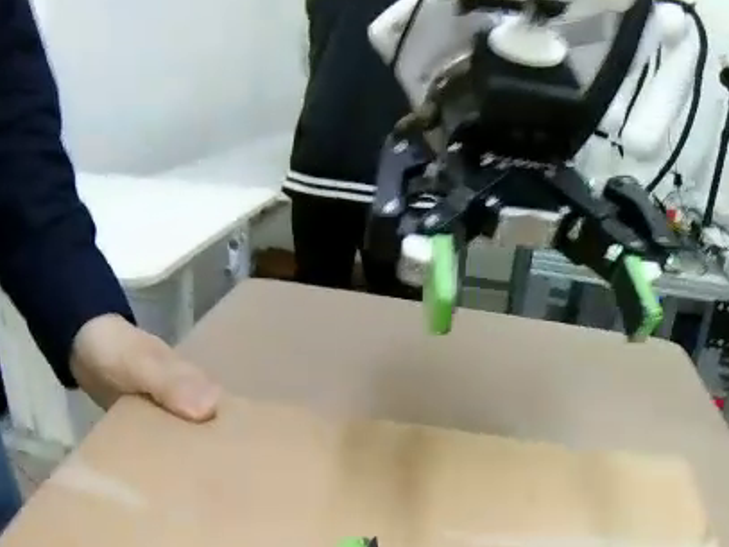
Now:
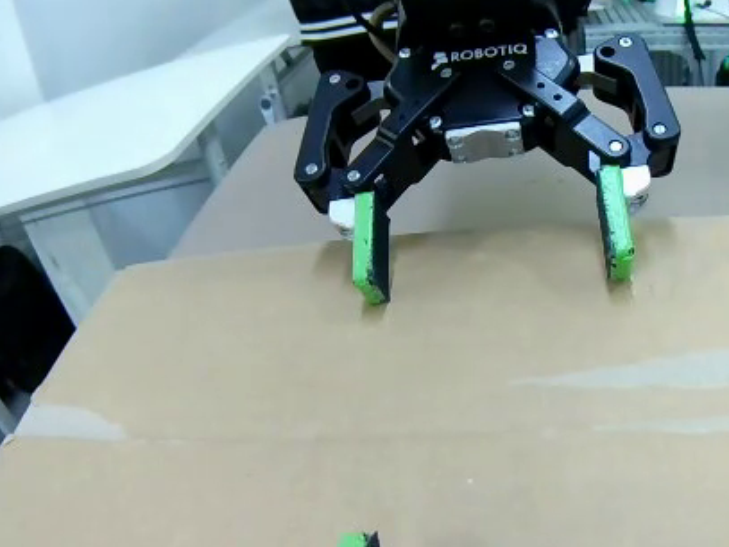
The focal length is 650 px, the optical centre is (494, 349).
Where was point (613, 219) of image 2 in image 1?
moved
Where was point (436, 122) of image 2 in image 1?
moved
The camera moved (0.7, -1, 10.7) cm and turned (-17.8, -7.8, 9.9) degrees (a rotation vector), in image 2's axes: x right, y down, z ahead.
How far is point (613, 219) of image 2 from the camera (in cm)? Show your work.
Match in image 1: it moved, so can't triangulate
Depth ≈ 25.1 cm
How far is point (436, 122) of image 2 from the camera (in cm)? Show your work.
Match in image 1: it moved, so can't triangulate
Depth ≈ 26.9 cm
